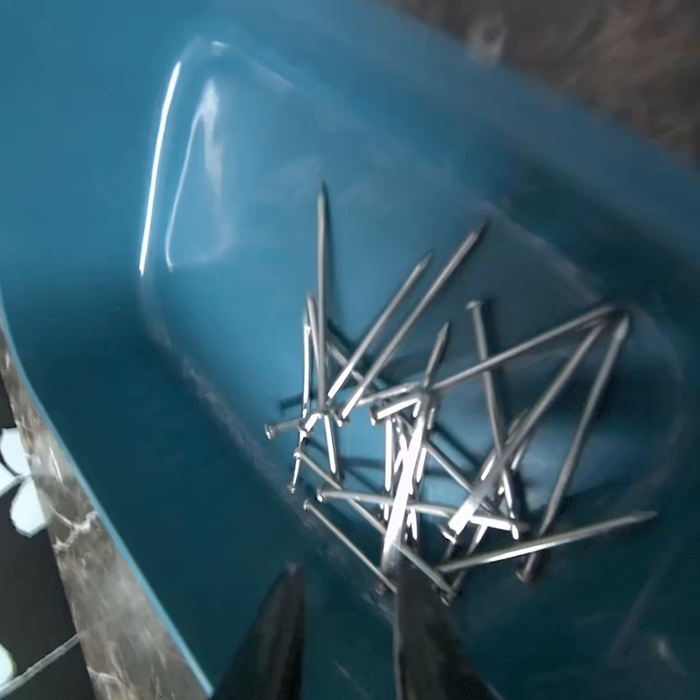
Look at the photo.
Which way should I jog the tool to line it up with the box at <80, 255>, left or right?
Left
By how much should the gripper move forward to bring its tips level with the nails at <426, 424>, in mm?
46mm
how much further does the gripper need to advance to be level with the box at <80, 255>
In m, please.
0.123m
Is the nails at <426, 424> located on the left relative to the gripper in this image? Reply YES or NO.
NO
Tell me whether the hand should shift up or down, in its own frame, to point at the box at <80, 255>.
Up
